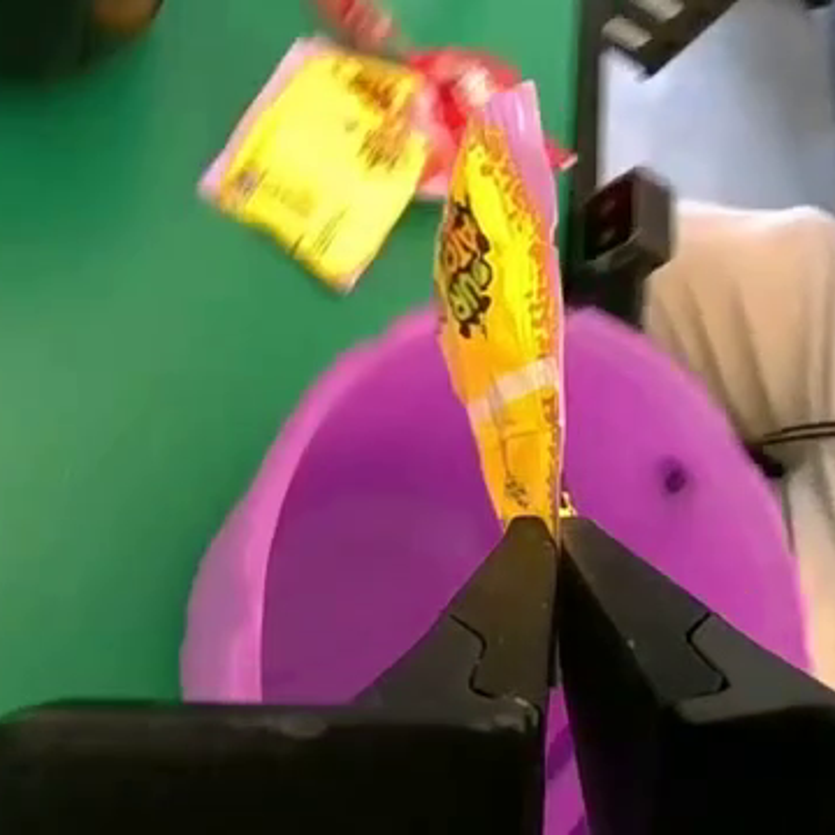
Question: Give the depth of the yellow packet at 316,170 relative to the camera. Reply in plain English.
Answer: Its depth is about 32 centimeters.

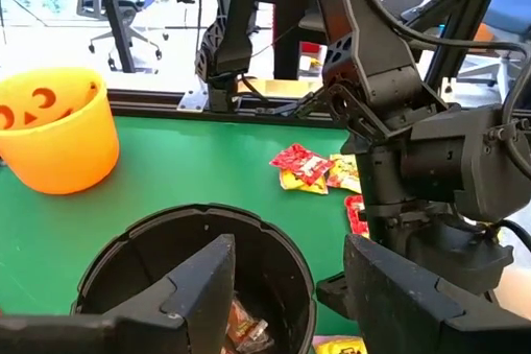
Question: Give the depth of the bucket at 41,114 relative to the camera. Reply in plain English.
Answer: Its depth is about 53 centimeters.

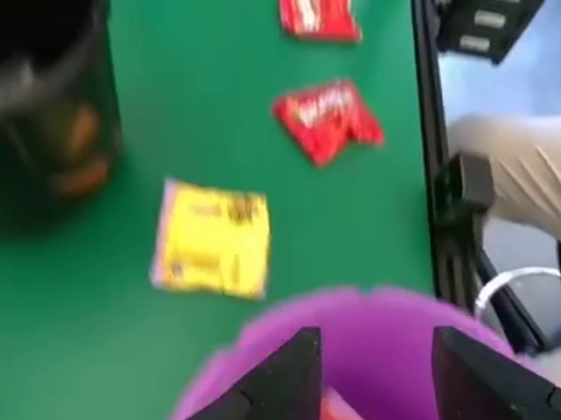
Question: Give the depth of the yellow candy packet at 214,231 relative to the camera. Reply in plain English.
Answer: Its depth is about 34 centimeters.

